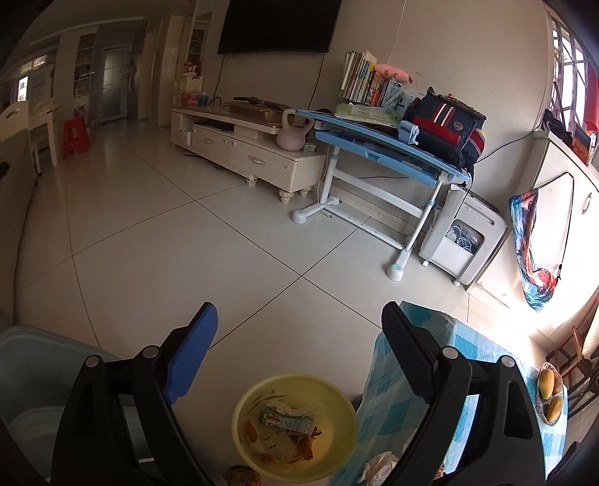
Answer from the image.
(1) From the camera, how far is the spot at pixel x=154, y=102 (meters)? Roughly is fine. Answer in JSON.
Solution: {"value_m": 2.6}
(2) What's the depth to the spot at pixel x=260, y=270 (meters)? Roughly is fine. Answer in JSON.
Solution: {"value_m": 0.9}
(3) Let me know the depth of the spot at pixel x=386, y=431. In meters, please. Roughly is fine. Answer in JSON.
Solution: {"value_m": 0.2}
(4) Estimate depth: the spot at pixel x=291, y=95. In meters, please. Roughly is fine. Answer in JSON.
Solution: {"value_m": 1.4}
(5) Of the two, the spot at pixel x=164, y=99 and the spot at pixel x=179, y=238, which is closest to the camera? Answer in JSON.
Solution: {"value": "spot at pixel x=179, y=238"}
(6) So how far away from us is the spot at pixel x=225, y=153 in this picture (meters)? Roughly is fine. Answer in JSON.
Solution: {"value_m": 1.5}
